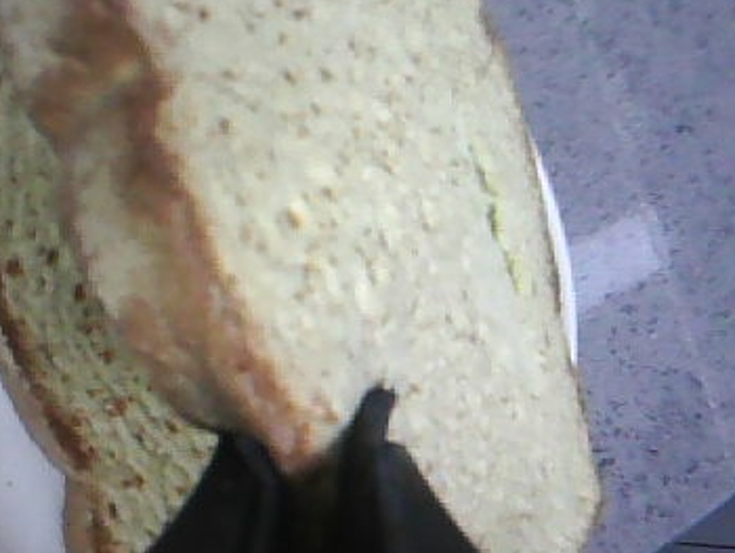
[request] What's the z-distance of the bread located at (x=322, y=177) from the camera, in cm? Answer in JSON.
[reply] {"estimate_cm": 12.2}
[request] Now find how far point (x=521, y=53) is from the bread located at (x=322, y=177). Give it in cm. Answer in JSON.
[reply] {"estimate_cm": 20.2}
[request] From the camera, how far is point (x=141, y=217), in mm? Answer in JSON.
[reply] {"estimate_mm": 105}
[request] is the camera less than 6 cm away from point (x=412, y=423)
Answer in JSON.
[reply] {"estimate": false}
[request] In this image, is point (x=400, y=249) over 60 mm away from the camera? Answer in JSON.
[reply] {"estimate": true}
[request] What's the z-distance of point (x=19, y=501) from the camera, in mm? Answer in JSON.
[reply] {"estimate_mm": 205}
